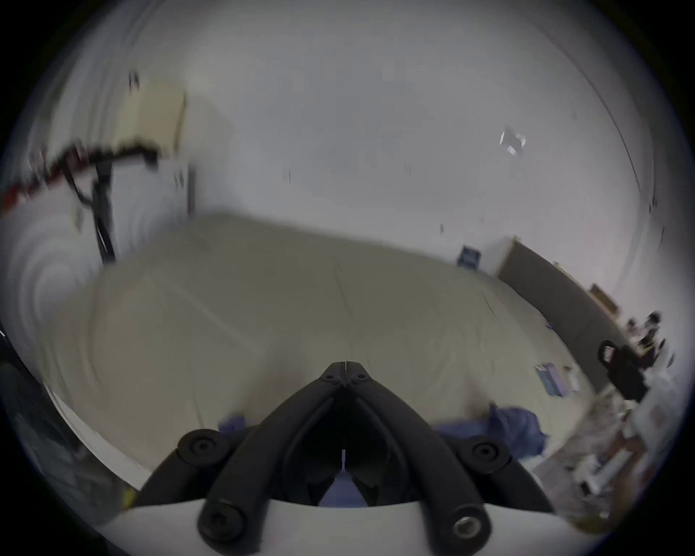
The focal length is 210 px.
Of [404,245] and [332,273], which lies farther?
[404,245]

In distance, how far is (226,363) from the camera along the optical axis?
291 mm

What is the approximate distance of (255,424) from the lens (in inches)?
9.00

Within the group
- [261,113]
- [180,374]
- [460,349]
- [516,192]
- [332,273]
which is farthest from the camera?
[516,192]

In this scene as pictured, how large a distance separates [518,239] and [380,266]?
120.4 cm

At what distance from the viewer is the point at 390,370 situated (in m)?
0.39

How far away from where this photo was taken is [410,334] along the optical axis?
0.49 metres

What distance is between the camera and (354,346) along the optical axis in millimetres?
411

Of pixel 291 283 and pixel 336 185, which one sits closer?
pixel 291 283

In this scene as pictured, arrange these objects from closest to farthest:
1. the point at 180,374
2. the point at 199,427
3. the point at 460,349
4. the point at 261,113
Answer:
the point at 199,427 < the point at 180,374 < the point at 460,349 < the point at 261,113

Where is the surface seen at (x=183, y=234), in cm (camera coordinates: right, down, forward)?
(-57.7, -15.5, 55.8)

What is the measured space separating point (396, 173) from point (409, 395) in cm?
106.4

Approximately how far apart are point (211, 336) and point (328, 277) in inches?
14.15

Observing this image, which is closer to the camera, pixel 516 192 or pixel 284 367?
pixel 284 367

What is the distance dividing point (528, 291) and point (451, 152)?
3.156 feet

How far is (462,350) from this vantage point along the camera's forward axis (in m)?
0.49

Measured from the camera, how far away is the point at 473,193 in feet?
3.46

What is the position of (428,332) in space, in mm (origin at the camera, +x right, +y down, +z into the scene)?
(217, 144, 515)

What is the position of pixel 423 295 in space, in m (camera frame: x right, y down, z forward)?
(0.260, 0.057, 0.674)

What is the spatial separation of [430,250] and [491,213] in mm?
521

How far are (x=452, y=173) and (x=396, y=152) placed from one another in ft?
1.17

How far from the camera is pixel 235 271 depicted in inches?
19.46

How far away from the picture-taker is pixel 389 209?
1127 millimetres
